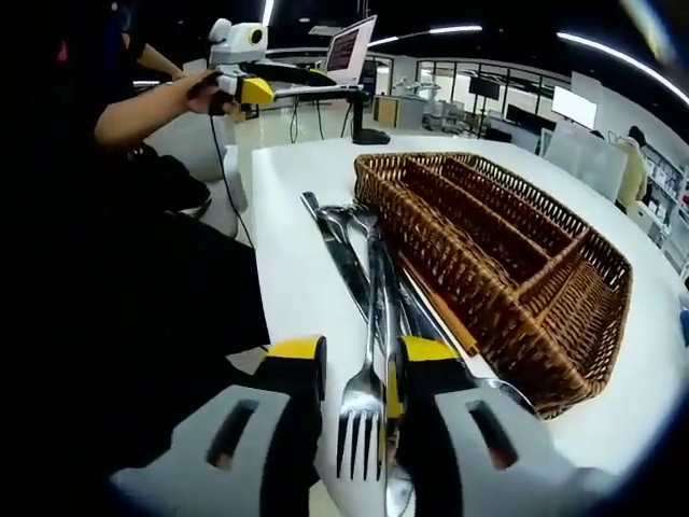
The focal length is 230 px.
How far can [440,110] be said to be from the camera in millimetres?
4473

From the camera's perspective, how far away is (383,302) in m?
0.167

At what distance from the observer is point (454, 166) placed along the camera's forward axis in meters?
0.331

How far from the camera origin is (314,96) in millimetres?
552

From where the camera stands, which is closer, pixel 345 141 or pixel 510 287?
pixel 510 287

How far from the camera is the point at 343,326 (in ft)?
0.498

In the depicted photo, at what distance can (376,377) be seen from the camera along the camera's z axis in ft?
0.396

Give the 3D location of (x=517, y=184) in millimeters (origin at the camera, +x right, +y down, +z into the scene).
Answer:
(266, -92, 299)

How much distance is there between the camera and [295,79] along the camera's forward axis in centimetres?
27.1

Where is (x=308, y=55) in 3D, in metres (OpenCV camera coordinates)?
(-1.256, -4.937, 4.484)

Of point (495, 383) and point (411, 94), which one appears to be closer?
point (495, 383)

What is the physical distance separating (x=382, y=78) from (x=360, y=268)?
21.874ft

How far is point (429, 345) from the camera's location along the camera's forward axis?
3.65 inches

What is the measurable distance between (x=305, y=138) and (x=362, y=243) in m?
3.735

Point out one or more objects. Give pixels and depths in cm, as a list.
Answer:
- white table (301, 205): 28.7 cm
- steel fork (364, 415): 10.1 cm

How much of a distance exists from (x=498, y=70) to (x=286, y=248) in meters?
6.143
